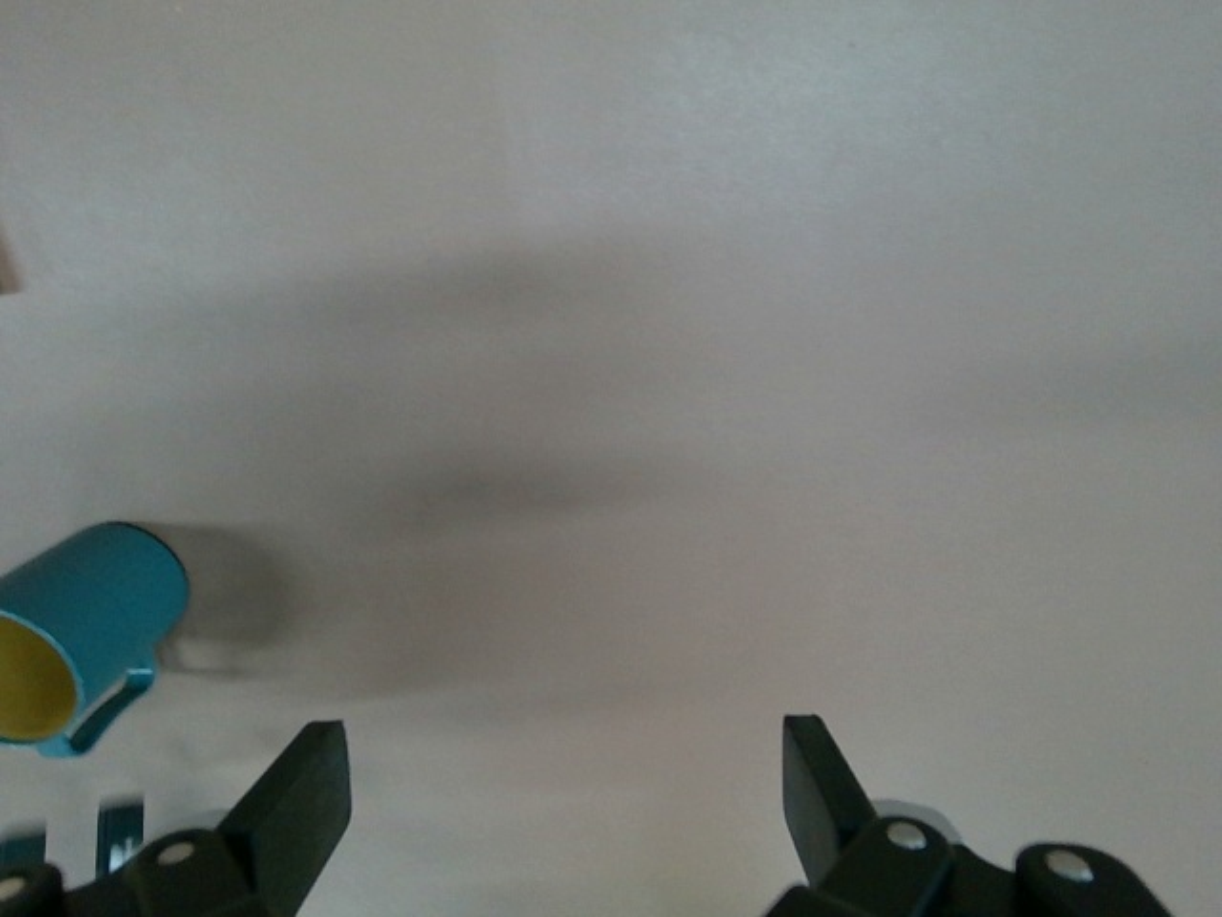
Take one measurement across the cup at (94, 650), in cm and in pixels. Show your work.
Actual size ≈ 12.3 cm
Opposite edges: (94, 526), (94, 744)
Apparent size = 744 - 526 = 218 px
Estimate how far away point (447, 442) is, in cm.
39.6
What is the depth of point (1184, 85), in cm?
32.4
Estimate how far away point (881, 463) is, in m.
0.391
